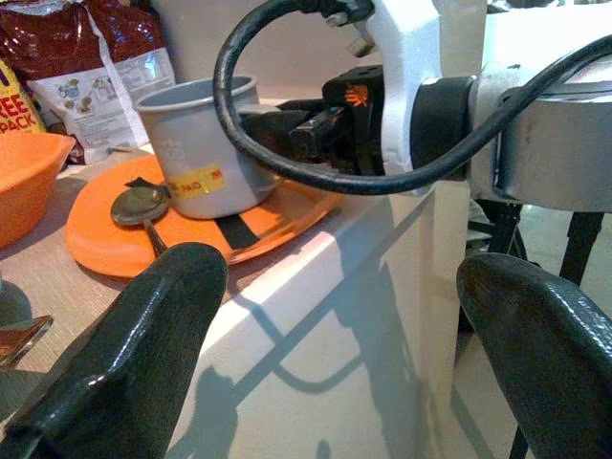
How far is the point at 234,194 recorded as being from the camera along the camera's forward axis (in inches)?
9.89

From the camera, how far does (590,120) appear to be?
0.393 ft

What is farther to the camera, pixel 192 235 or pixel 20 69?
pixel 20 69

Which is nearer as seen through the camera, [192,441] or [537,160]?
[537,160]

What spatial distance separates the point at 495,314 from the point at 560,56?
0.091 m

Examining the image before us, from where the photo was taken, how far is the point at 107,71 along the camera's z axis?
17.34 inches

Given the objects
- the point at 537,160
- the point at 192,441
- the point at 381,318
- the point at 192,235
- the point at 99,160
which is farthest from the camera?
the point at 99,160

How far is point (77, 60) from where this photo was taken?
0.418m

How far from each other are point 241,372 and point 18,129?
0.384 metres

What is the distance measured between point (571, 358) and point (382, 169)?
0.120m

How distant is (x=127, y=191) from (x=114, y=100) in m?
0.208

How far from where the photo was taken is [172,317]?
7.3cm

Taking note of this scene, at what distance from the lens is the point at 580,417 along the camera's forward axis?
0.062 m

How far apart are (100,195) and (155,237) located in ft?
0.384

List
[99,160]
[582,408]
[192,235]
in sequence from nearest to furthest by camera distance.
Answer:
[582,408] → [192,235] → [99,160]

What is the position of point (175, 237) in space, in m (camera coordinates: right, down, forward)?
(-0.088, 0.005, 0.256)

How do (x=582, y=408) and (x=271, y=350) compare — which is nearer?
(x=582, y=408)

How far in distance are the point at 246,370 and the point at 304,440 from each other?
149 millimetres

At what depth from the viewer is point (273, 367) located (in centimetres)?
24.7

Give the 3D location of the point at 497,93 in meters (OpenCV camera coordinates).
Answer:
(0.066, -0.048, 0.135)

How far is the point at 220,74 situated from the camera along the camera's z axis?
13.3 centimetres

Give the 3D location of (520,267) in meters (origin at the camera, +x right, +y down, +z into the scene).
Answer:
(0.045, 0.008, 0.083)

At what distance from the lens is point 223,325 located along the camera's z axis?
190mm
